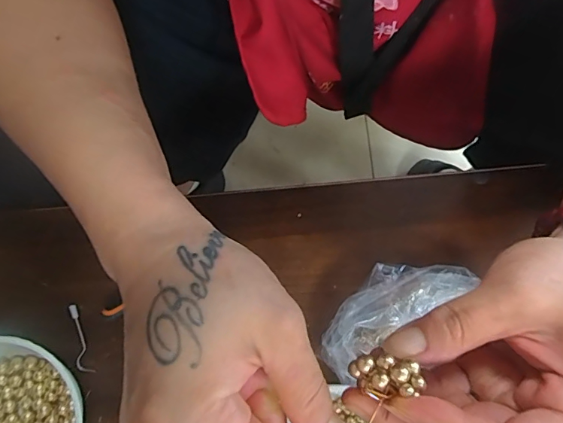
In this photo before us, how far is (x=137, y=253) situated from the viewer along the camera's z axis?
0.167 m

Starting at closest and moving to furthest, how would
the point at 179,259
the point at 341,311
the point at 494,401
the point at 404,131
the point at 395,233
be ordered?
the point at 179,259 < the point at 494,401 < the point at 341,311 < the point at 395,233 < the point at 404,131

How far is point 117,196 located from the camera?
0.589 ft

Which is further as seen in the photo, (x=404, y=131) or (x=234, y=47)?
(x=404, y=131)

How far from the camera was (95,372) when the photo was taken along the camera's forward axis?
0.326 metres

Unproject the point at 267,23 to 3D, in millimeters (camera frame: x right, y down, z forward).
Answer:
(-12, -167, 388)

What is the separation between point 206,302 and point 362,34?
33.3 centimetres

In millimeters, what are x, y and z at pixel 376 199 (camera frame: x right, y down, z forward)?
(74, -9, 338)

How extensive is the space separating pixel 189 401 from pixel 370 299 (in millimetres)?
188

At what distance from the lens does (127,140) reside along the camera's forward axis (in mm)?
193

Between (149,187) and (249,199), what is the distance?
17.0 centimetres

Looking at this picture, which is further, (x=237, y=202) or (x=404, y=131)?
(x=404, y=131)

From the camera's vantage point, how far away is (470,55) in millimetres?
377

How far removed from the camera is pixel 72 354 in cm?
32.7

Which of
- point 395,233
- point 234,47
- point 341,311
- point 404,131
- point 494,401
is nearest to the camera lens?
point 494,401

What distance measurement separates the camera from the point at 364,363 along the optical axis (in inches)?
6.97

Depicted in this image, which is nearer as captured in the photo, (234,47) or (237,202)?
(237,202)

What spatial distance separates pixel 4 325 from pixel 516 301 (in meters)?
0.341

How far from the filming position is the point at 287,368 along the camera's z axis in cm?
16.1

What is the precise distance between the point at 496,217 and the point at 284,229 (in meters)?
0.167

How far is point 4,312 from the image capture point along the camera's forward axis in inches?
13.03

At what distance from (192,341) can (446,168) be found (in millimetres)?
680

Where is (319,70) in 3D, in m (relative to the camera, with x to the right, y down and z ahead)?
(0.039, -0.146, 0.451)
